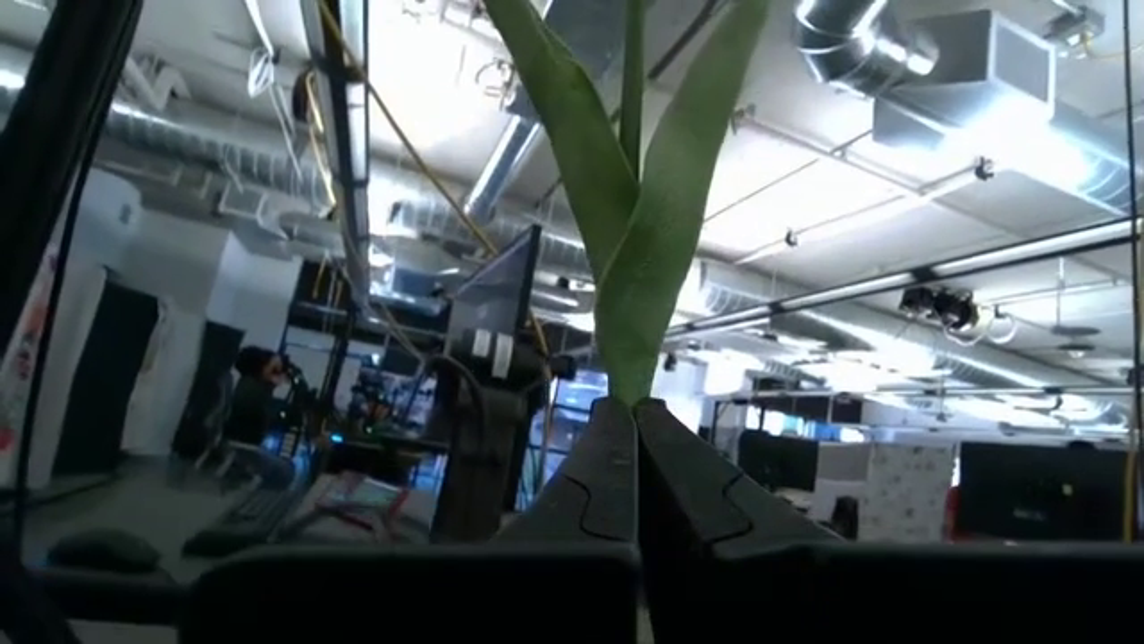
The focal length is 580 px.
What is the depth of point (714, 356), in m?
5.295
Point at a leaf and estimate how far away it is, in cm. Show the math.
Pixel: (558, 86)
Edges: (549, 137), (606, 114)
Apparent span = √((606 − 549)² + (137 − 114)²) = 61 px
Physical span ≈ 1.3 cm
Depth = focal length × physical span / apparent span = 580 × 1.3 / 61 = 12.4 cm
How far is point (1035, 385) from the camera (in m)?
5.065
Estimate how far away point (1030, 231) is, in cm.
367.2
